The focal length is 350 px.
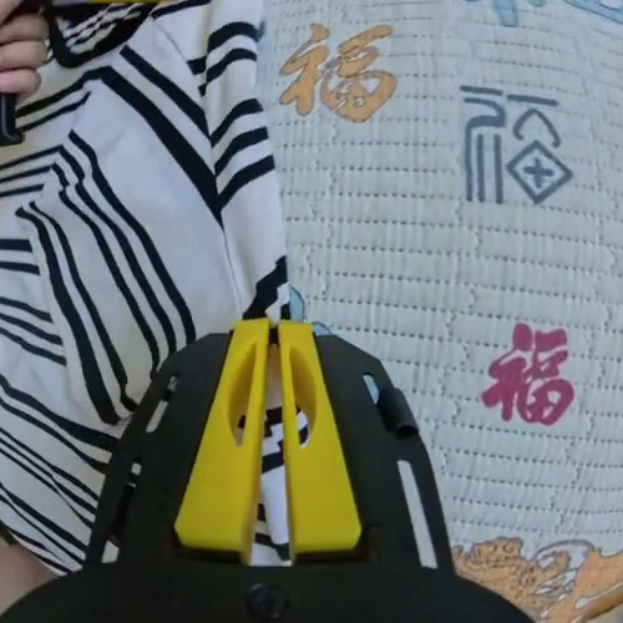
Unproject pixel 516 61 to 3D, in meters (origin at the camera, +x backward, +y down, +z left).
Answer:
(-0.151, -0.138, -0.118)

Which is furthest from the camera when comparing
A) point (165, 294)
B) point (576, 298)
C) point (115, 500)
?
point (165, 294)

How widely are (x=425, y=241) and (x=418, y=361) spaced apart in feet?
0.198

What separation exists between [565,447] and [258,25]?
11.89 inches

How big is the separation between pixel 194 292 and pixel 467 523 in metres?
0.208

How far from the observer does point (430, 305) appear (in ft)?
0.563

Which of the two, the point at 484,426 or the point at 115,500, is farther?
the point at 484,426

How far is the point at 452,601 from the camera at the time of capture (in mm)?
43

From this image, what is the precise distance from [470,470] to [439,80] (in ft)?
0.680

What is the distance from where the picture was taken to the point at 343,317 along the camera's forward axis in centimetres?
18.3

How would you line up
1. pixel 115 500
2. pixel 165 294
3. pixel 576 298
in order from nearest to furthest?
pixel 115 500 → pixel 576 298 → pixel 165 294

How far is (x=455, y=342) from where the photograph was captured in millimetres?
169

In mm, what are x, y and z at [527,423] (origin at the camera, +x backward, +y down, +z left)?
(-158, 55, -113)

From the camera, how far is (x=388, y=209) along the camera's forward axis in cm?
17.5

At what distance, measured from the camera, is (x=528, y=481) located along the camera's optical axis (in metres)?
0.157

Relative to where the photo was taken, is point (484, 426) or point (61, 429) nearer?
point (484, 426)

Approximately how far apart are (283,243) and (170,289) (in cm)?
7.9

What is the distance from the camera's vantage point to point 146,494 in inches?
2.33

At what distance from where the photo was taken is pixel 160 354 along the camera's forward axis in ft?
0.692

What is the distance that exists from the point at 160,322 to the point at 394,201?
6.18 inches

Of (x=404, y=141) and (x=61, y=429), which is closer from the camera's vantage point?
(x=404, y=141)

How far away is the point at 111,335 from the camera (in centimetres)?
22.3

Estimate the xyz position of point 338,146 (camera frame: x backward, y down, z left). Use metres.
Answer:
(-0.180, -0.089, -0.016)
